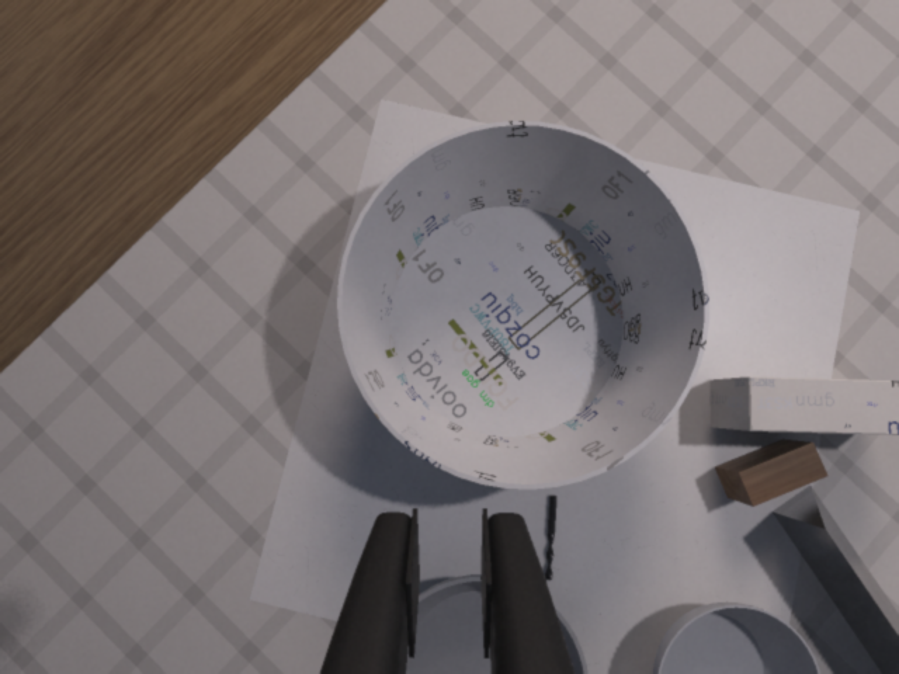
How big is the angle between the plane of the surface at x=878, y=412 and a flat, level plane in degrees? About 0 degrees
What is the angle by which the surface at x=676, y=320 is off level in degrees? About 76 degrees
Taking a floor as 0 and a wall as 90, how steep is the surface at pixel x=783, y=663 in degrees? About 61 degrees
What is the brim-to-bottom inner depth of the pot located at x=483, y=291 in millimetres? About 88 millimeters
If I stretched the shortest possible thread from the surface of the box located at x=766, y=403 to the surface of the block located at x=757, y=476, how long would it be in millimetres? About 7 millimeters
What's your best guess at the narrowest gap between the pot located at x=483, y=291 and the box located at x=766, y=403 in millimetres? About 51 millimeters
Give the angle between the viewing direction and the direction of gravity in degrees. About 6 degrees
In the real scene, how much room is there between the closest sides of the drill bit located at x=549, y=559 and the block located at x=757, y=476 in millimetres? About 115 millimeters
